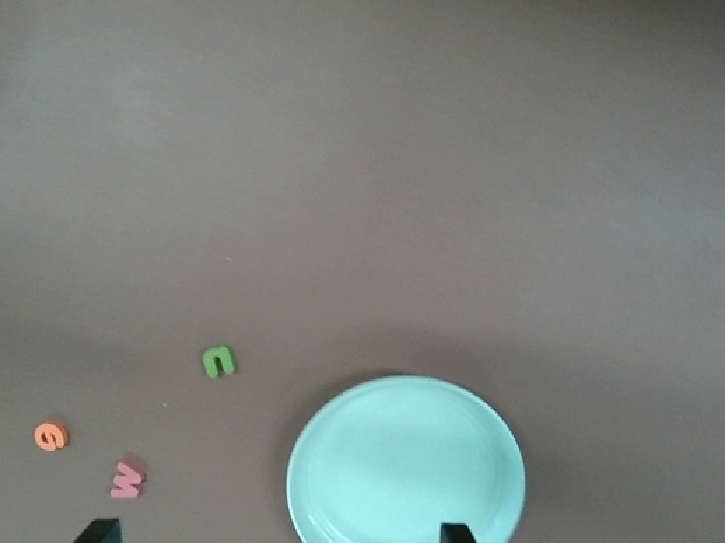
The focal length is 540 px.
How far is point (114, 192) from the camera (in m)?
0.433
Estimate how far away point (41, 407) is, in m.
0.477
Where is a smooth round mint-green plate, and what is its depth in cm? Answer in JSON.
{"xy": [406, 455], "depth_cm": 46.5}
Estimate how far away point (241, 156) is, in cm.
42.3
